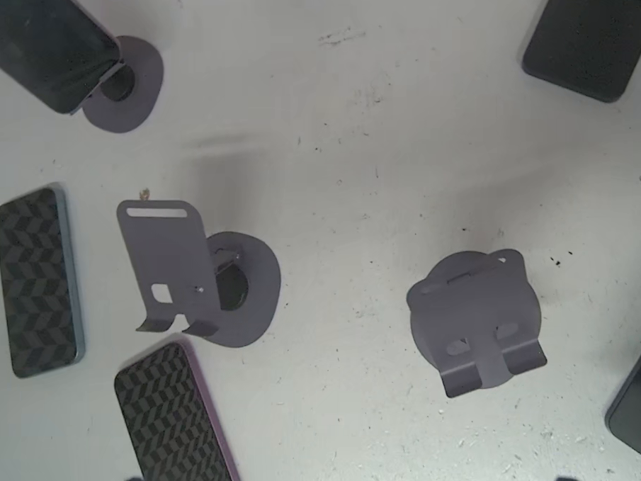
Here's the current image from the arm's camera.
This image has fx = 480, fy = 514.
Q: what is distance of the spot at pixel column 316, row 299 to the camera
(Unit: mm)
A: About 360mm
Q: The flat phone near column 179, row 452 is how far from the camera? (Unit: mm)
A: About 376mm
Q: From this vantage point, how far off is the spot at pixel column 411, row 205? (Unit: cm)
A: About 34.6cm
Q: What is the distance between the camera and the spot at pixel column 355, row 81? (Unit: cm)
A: About 36.3cm
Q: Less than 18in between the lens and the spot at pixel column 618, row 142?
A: Yep
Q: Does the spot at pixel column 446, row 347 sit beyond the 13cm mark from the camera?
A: Yep
